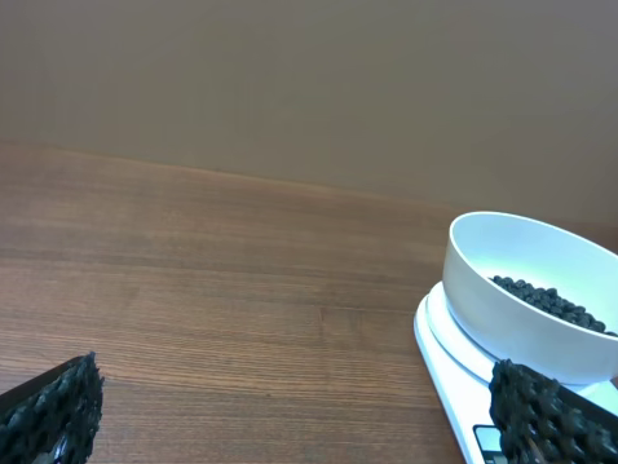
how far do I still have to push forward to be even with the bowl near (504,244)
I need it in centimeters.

27.8 cm

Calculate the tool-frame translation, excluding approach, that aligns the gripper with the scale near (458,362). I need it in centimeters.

right 11.5 cm, down 15.5 cm

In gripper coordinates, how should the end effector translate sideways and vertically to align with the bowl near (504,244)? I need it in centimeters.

right 18.6 cm, down 11.0 cm

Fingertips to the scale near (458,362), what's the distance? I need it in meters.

0.258 m

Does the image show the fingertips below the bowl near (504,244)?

yes

